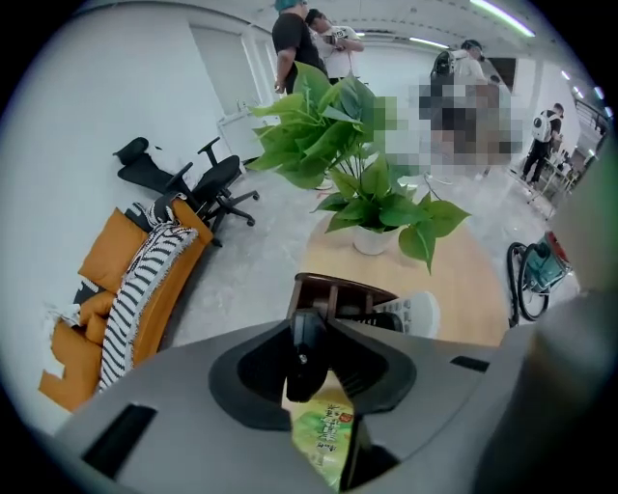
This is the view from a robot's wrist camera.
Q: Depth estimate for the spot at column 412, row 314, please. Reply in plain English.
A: The spot at column 412, row 314 sits 131 millimetres from the camera.
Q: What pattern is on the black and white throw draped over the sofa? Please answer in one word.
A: Stripes
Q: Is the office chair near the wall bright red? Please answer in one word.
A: No
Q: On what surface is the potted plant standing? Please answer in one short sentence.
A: The potted plant is standing on a light wooden tabletop.
